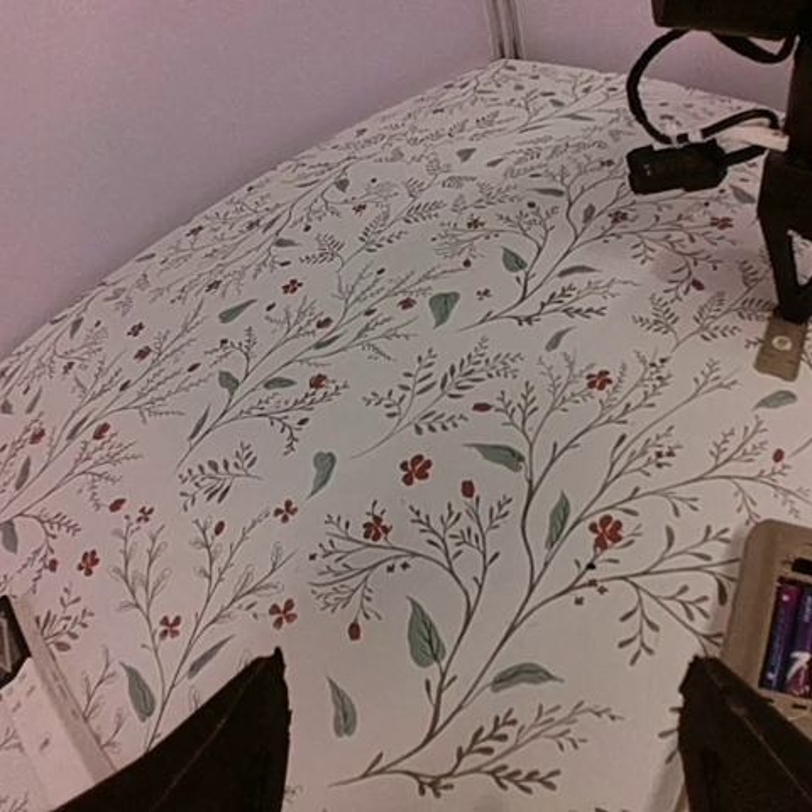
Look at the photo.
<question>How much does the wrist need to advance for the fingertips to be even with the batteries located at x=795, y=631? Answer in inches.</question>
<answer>2.4</answer>
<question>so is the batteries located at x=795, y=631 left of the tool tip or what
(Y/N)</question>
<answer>N</answer>
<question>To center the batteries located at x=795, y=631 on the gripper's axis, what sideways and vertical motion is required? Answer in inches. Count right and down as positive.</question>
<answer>(4.4, 2.5)</answer>
